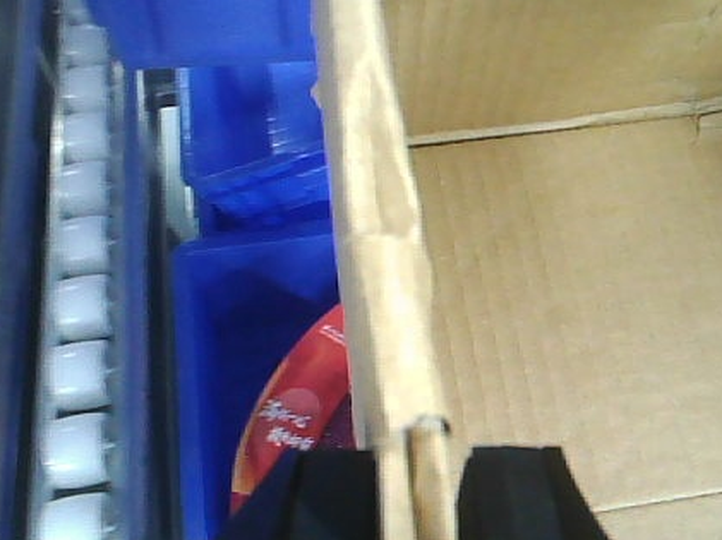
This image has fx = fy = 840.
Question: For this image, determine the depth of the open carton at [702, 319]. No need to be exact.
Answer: 0.31m

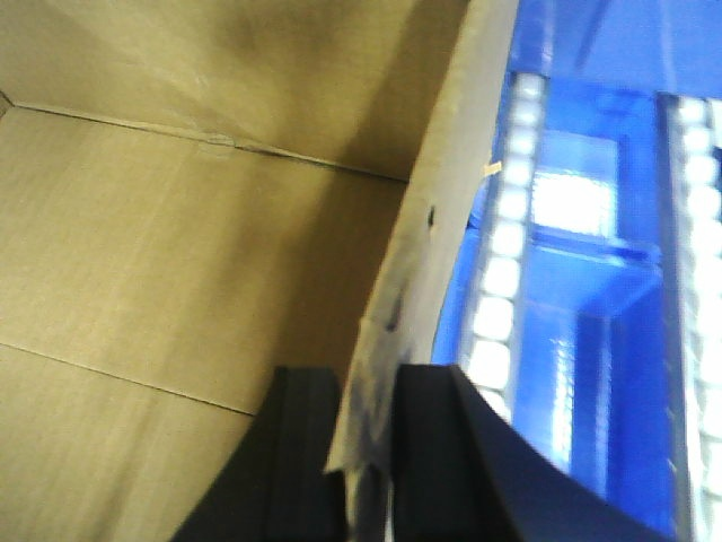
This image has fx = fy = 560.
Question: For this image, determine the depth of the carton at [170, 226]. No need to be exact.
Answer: 0.33m

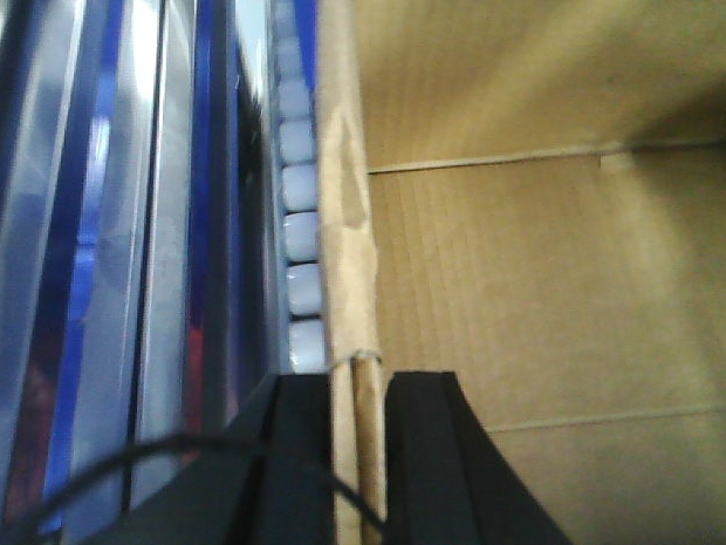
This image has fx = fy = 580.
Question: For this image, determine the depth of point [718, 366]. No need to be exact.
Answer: 0.30m

